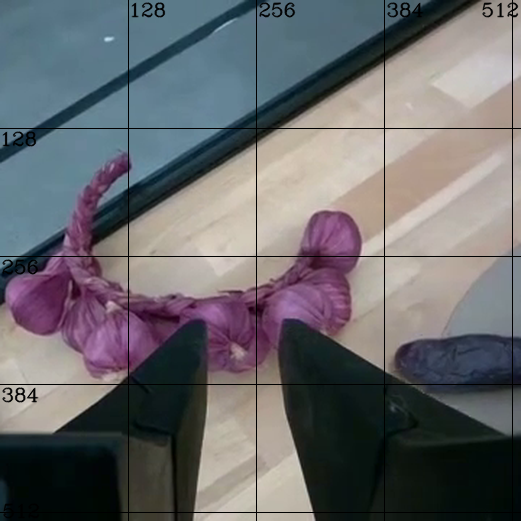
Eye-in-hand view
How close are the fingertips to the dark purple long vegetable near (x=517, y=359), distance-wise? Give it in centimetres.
27.5

